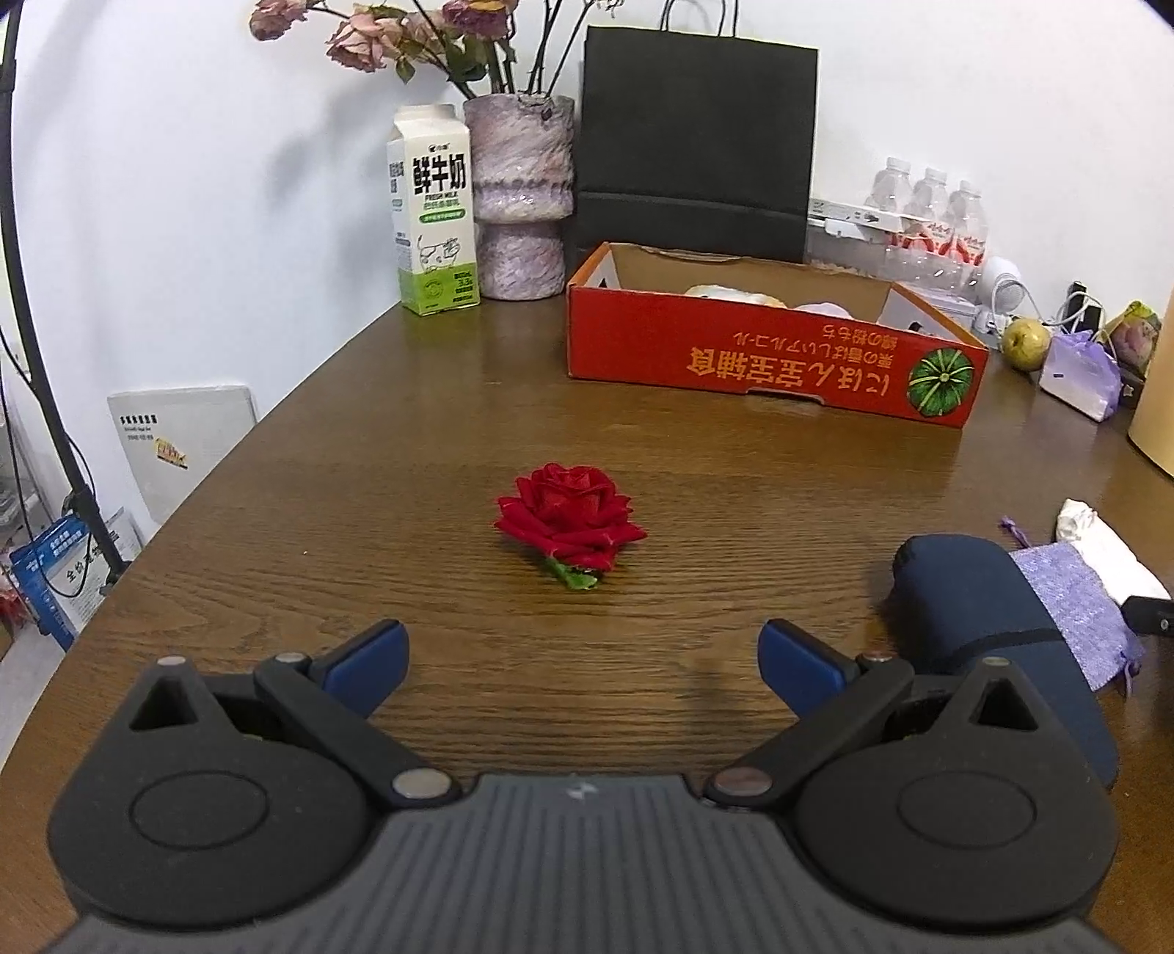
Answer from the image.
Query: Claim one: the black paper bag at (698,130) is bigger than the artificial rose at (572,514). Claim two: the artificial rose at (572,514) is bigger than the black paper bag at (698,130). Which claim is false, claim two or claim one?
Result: Claim two.
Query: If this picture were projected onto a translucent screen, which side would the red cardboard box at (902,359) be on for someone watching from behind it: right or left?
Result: Left.
